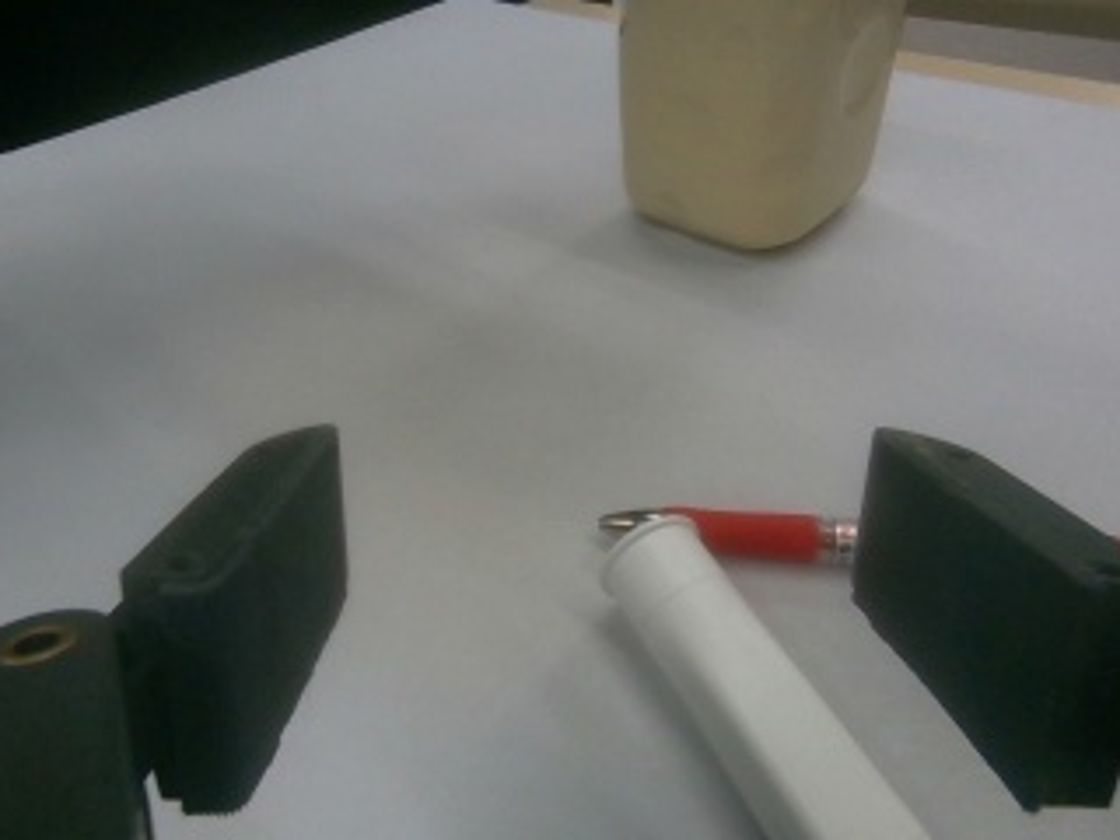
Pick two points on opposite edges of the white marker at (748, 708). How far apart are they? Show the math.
Actual size: about 2.4 cm
Edge pixels: (705, 742), (799, 669)
Size in the image = sqrt((799 - 705)^2 + (742 - 669)^2) = 119 px
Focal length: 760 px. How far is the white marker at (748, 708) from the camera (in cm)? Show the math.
Depth = focal length * actual size / size in the image = 760 * 2.4 / 119 = 15.3 cm
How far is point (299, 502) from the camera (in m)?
0.08
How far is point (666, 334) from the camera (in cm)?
26.9
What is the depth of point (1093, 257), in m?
0.28
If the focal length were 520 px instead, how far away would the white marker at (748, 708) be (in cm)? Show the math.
Depth = focal length * actual size / size in the image = 520 * 2.4 / 119 = 10.5 cm
